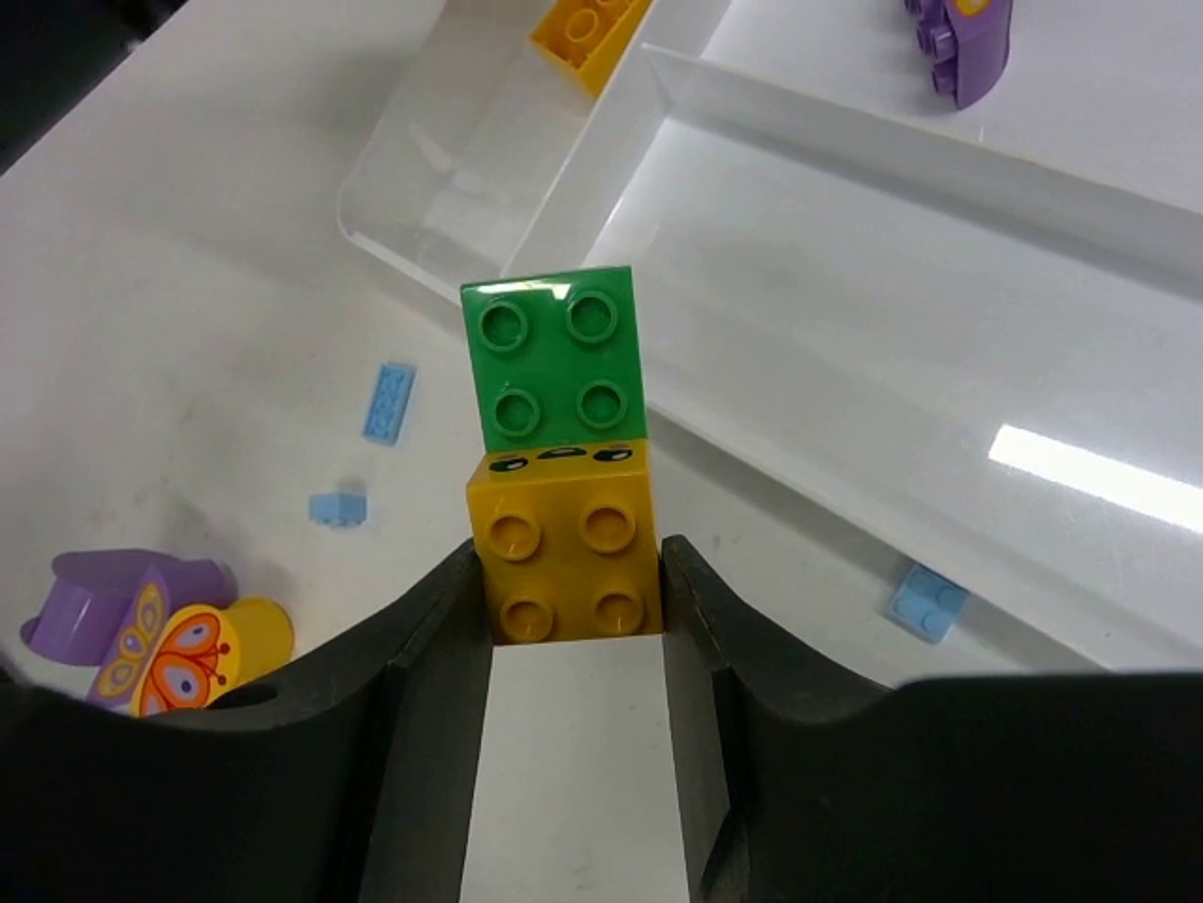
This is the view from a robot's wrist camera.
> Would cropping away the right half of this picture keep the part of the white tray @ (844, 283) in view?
No.
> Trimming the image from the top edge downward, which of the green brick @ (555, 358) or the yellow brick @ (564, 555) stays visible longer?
The yellow brick.
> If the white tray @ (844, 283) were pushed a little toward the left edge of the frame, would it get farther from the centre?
No.
